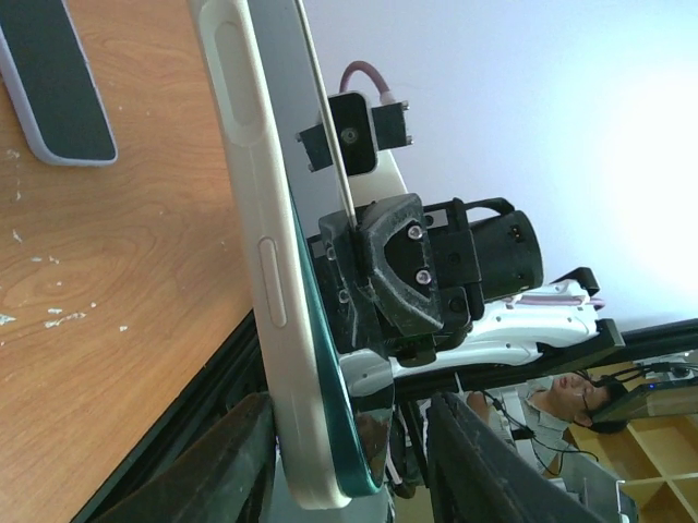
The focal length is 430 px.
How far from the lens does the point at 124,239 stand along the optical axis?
36.1 cm

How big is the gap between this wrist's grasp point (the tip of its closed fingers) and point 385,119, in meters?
0.166

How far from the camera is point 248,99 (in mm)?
84

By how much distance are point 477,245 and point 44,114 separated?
1.032 ft

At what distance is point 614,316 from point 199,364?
70.7cm

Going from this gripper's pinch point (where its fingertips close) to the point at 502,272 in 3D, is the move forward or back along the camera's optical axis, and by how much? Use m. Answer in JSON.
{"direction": "forward", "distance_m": 0.183}

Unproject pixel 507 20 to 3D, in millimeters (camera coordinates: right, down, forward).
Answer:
(245, -367, 638)

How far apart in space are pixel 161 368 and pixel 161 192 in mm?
177

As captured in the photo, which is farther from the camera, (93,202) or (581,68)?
(581,68)

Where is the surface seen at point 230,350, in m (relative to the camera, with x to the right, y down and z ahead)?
(-0.129, 0.098, 0.479)

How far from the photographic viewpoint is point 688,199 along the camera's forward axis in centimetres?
67.6

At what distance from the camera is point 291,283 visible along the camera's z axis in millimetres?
85

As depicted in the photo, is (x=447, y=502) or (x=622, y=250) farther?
(x=622, y=250)

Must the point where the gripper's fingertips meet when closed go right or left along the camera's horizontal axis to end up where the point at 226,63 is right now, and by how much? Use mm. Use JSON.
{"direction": "left", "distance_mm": 25}

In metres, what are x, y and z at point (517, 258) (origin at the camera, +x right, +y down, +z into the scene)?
(0.111, -0.003, 0.276)

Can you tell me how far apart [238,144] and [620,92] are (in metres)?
0.750

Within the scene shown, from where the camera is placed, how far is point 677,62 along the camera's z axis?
621 mm

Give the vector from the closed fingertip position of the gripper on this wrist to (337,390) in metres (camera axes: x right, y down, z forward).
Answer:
(-0.003, -0.009, -0.008)

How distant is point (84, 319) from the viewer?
0.301 m

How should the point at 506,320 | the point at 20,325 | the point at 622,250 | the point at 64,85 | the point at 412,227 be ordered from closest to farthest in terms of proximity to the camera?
the point at 412,227 → the point at 20,325 → the point at 64,85 → the point at 506,320 → the point at 622,250

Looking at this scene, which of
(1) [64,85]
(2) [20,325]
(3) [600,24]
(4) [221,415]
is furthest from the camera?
(3) [600,24]

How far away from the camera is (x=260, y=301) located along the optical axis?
0.281 ft

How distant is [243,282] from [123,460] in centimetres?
27.5

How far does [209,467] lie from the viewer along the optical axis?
61mm

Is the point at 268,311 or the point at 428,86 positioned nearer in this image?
the point at 268,311

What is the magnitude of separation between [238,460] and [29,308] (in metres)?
0.267

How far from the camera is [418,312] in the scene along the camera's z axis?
6.75 inches
